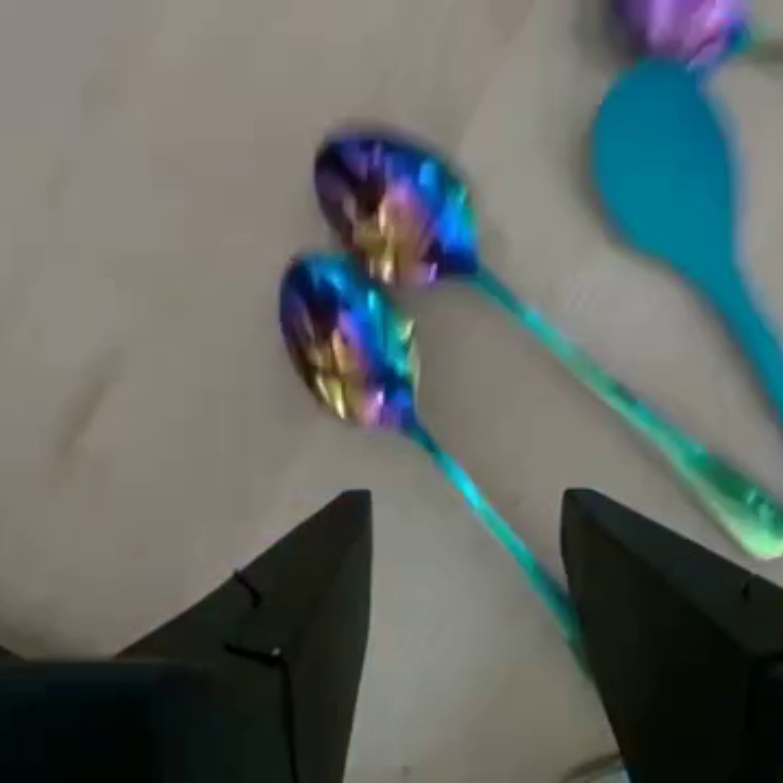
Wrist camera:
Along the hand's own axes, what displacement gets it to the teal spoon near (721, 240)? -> right 3.0 in, up 1.1 in, forward 3.8 in
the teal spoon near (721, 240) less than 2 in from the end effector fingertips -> no
